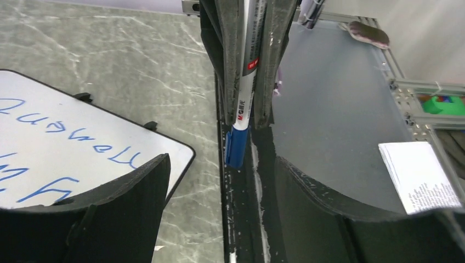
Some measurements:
remaining stroke from fingertips to the whiteboard at (72, 146) ... 12.6 cm
the blue marker cap at (236, 137) offset from gripper (L/R) ... Right 0.9 cm
side shift to align with the whiteboard at (72, 146) ... Left 23.8 cm
fingertips to the blue marker cap at (236, 137) along approach axis ... 1.2 cm
